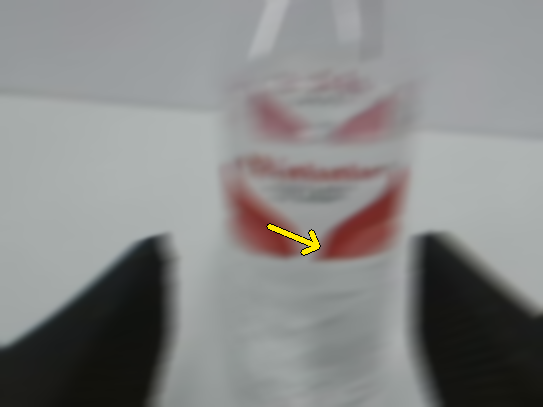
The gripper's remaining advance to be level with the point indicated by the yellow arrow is five centimetres.
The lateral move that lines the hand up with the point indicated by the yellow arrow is one centimetre right.
